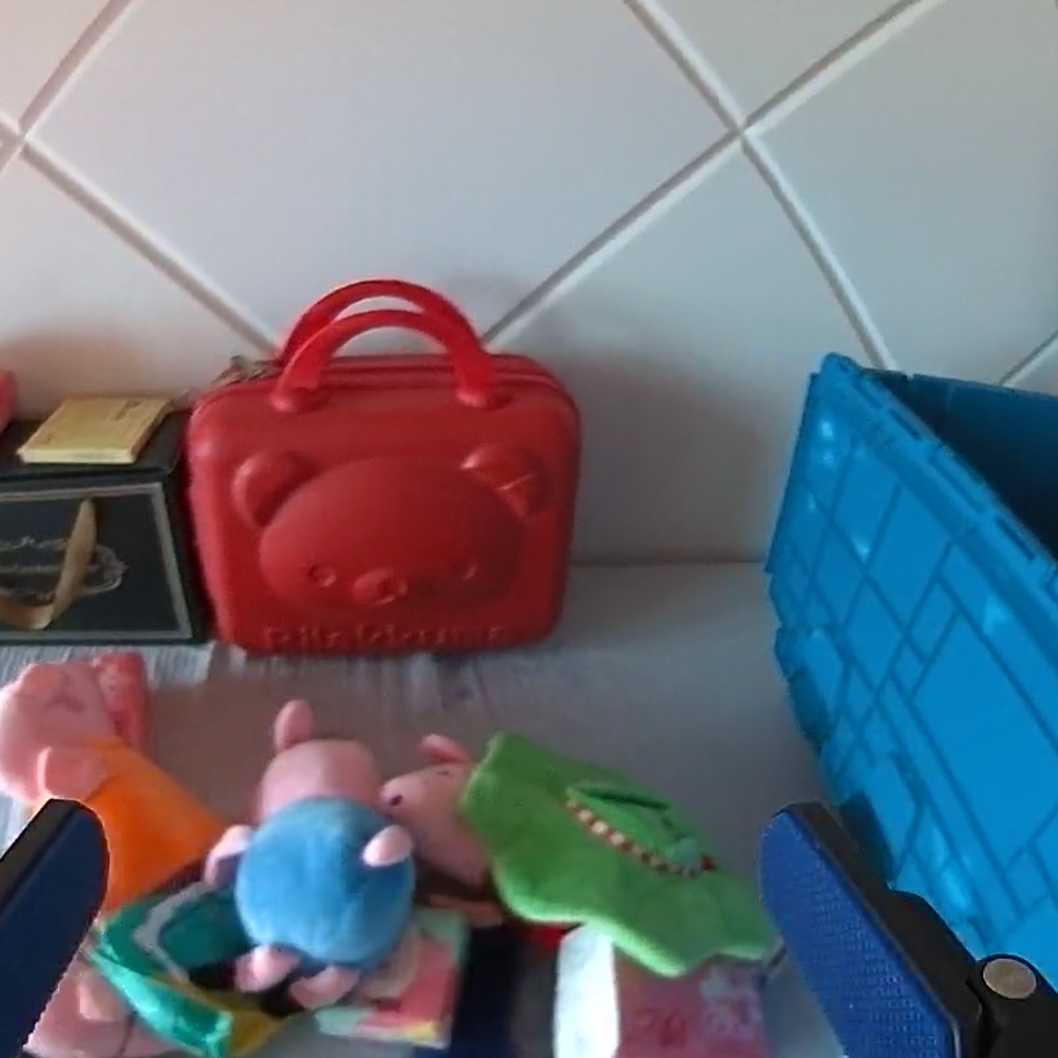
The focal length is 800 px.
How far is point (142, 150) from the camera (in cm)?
54.1
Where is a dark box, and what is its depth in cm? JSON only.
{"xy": [17, 552], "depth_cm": 61.2}
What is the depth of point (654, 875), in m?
0.411
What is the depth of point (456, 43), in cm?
51.2
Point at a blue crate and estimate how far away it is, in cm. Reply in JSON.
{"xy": [991, 563], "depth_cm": 33.4}
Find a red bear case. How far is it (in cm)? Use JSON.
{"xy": [375, 500], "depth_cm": 56.0}
